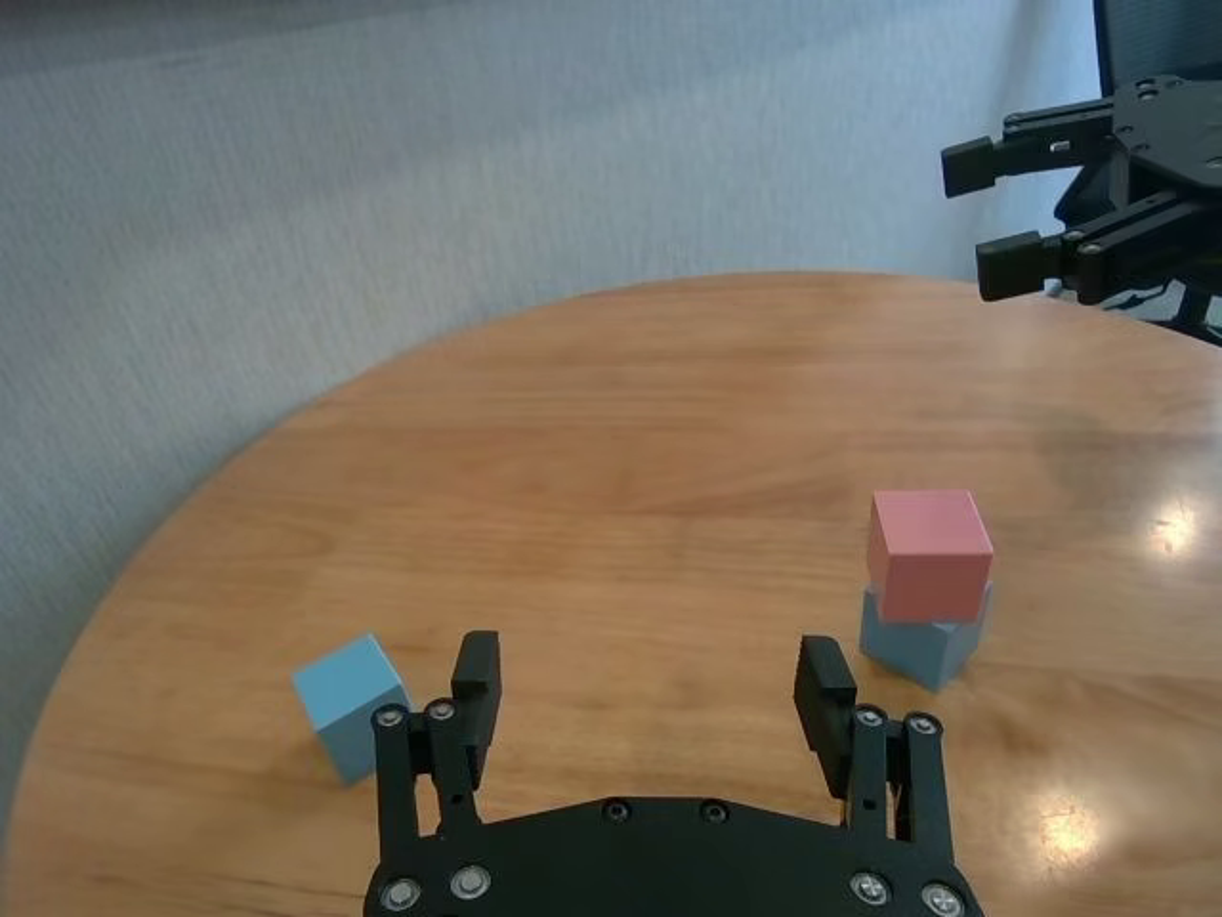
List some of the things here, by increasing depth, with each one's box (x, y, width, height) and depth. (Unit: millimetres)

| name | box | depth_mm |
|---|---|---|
| pink cube | [867, 489, 126, 134] | 220 |
| blue cube | [859, 583, 134, 109] | 244 |
| blue cube | [292, 634, 119, 149] | 244 |

